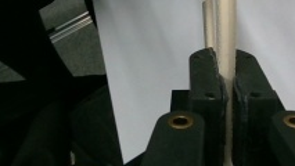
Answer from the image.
Is the distance from the camera to the spot at pixel (223, 35) smaller than the distance from the camera to the spot at pixel (26, 130)?
1) No
2) Yes
2)
How far from the camera would you say the spot at pixel (294, 62) is?
1) 20.2cm
2) 31.5cm
1)
Range to the spot at pixel (89, 103)?
1) 10.7cm
2) 43.2cm
3) 21.5cm
2)
